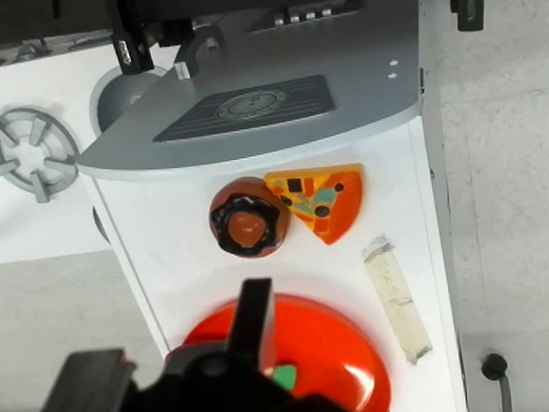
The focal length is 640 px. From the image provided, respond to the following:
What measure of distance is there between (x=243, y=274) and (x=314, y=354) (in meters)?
0.093

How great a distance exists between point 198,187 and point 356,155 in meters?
0.122

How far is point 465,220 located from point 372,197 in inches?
37.91

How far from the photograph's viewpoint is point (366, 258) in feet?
1.594

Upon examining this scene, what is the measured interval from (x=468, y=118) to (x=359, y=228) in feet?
2.816

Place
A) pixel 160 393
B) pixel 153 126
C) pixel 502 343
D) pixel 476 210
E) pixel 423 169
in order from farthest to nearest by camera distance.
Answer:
pixel 502 343, pixel 476 210, pixel 153 126, pixel 423 169, pixel 160 393

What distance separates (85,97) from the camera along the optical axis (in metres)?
0.897

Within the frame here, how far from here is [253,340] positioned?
126mm

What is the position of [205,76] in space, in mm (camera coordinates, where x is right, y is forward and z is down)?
(-62, 607, -119)

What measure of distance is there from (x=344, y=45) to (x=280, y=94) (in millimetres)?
116

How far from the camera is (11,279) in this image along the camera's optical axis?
167.3 centimetres

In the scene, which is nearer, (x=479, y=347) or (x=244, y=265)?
(x=244, y=265)

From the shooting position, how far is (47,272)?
1.642 meters

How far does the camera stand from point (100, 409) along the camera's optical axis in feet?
0.335

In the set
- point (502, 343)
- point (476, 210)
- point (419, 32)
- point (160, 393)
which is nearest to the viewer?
point (160, 393)

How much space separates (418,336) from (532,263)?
97.5 cm

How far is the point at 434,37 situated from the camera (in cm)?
118.8

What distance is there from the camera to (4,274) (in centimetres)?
167.0

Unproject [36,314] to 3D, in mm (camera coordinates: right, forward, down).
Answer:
(-609, 1717, 283)

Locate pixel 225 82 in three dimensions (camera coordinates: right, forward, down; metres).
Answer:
(-0.042, 0.571, -0.107)

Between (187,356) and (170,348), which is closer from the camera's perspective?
(187,356)

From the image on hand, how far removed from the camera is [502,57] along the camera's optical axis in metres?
1.178

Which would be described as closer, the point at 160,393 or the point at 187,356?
the point at 160,393
